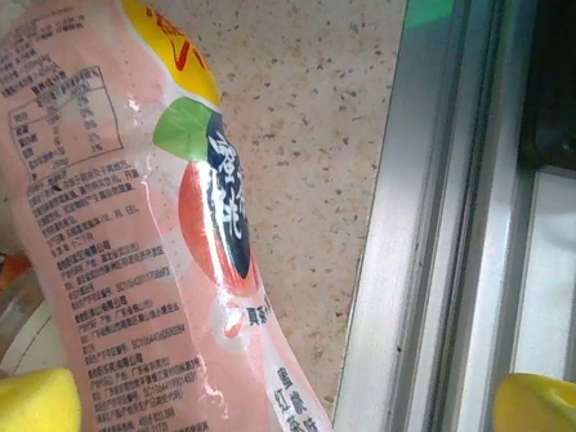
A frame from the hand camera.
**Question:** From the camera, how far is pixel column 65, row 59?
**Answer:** 12.5 centimeters

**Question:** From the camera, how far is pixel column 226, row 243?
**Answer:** 13.5 centimeters

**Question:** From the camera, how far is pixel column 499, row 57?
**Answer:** 21.2 centimeters

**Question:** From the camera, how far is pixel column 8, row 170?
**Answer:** 13.1 centimeters

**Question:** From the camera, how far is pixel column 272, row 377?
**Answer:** 13.2 centimeters

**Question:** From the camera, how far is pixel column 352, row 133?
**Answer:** 19.6 centimeters

